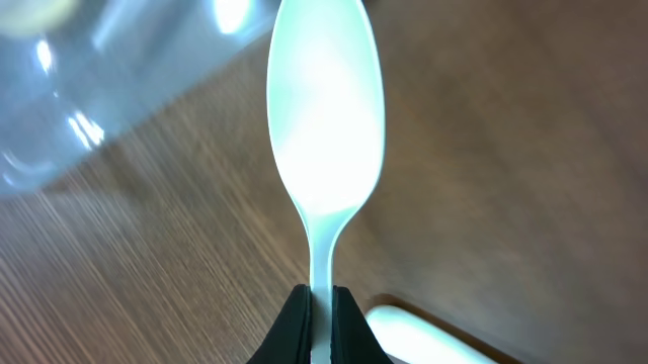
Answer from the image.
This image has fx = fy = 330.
How far does the camera sit from the surface at (497, 267)?
A. 15 cm B. 29 cm

A

Let me check the distance from the surface at (211, 141) to the surface at (203, 215).
A. 4 cm B. 7 cm

A

For the log: distance between the surface at (206, 60) and the surface at (221, 165)?
A. 7 cm B. 4 cm C. 3 cm D. 5 cm

D

Where along the depth axis is the surface at (527, 64), counting from the camera?
A. 14 cm B. 9 cm

A

